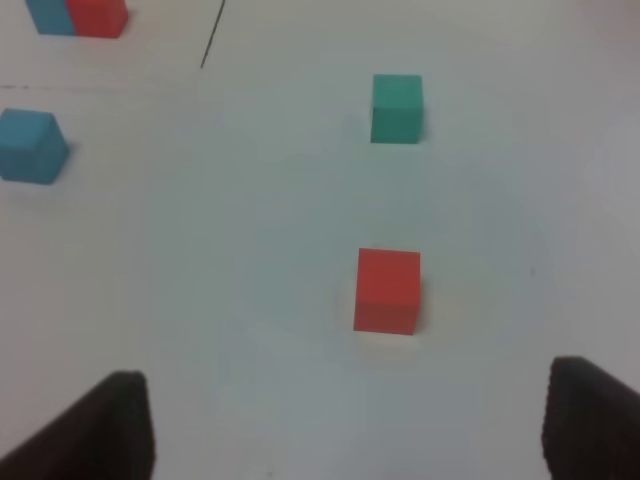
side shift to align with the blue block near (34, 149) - 20.8 cm left.
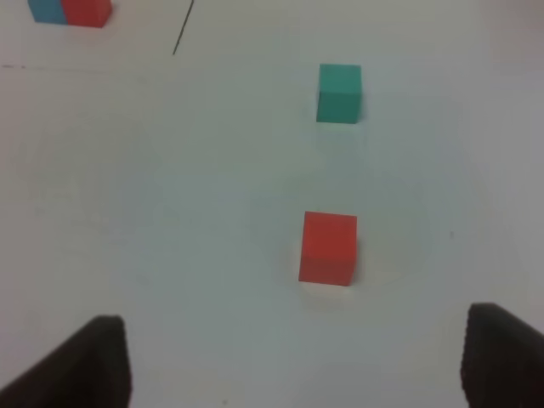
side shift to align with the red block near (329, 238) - 4.6 cm right.
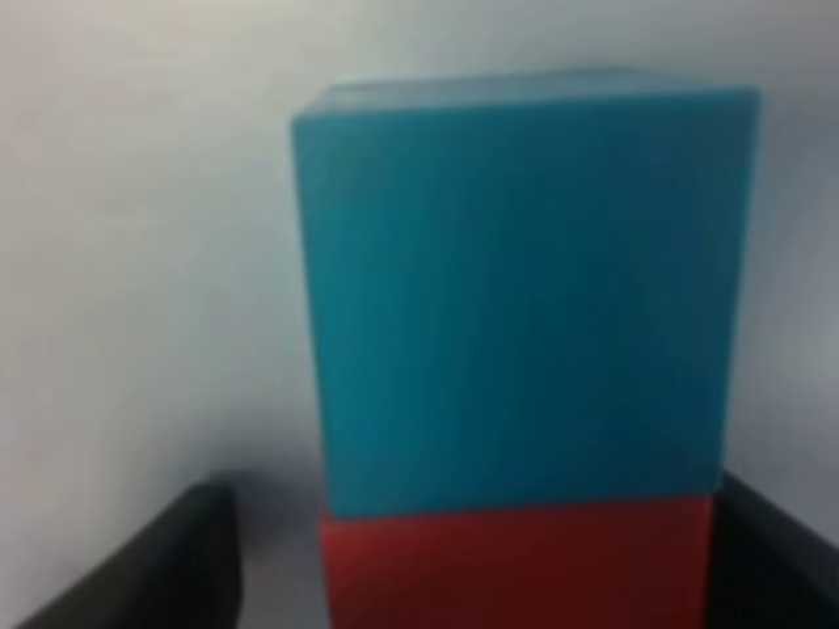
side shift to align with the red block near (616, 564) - 1.9 cm right.
